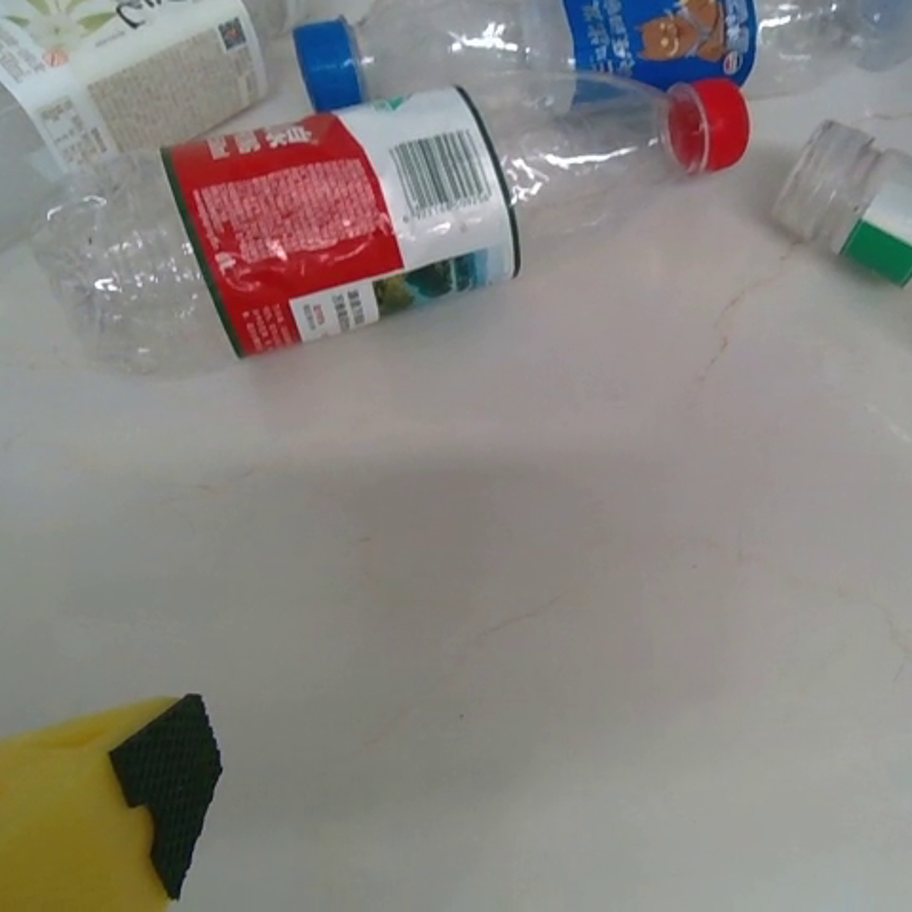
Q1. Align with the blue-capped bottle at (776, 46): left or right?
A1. Right.

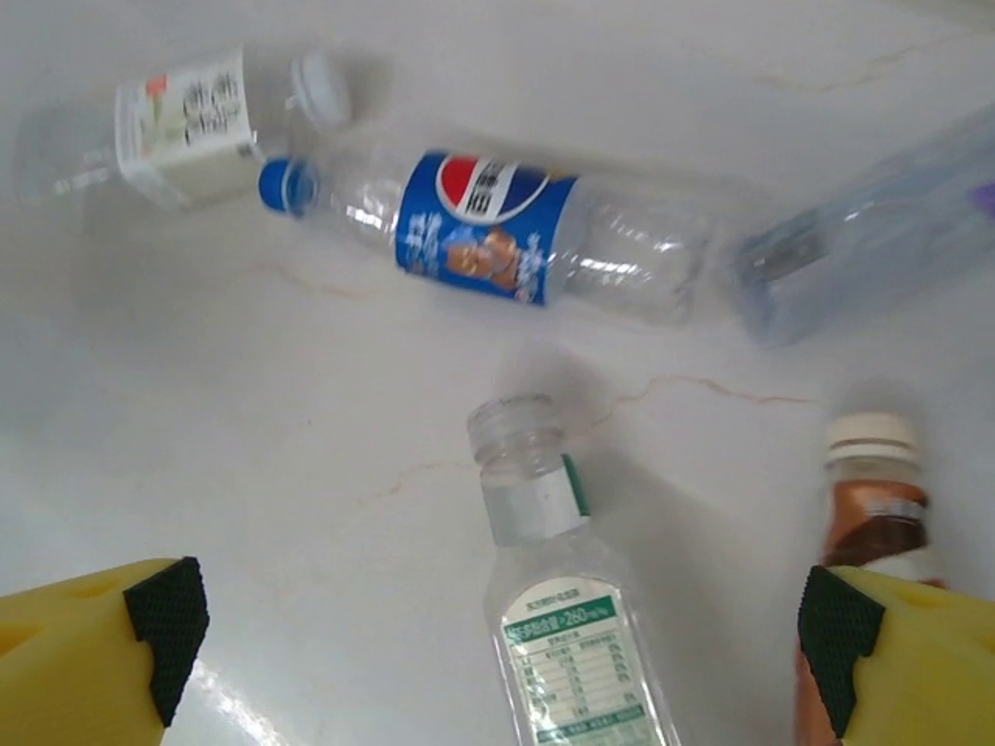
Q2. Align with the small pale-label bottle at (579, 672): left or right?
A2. Right.

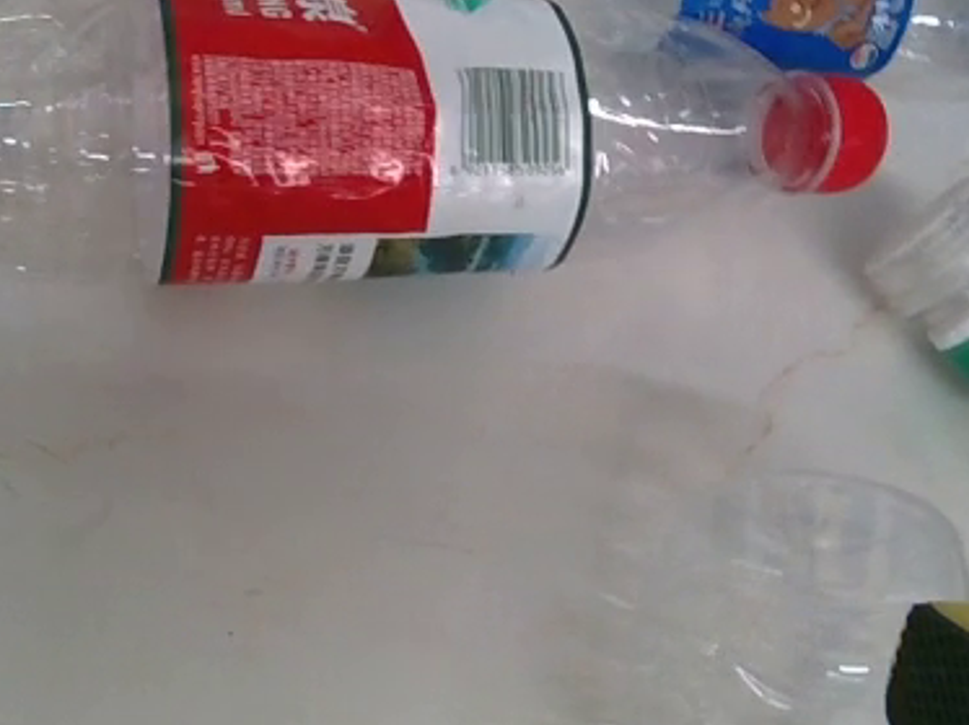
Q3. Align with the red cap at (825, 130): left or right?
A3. Right.

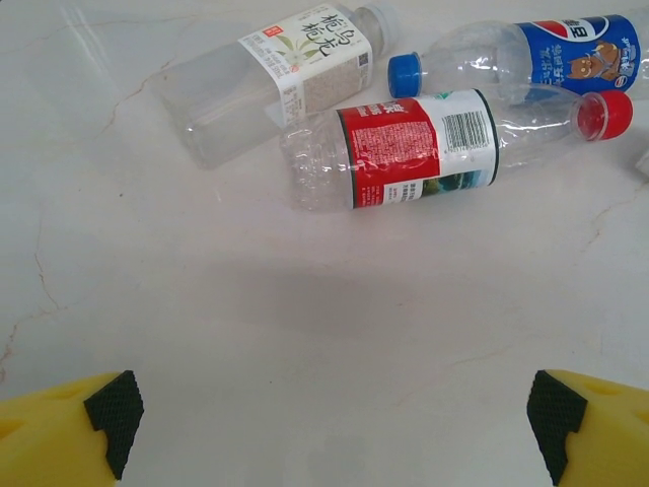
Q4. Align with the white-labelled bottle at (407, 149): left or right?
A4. Right.

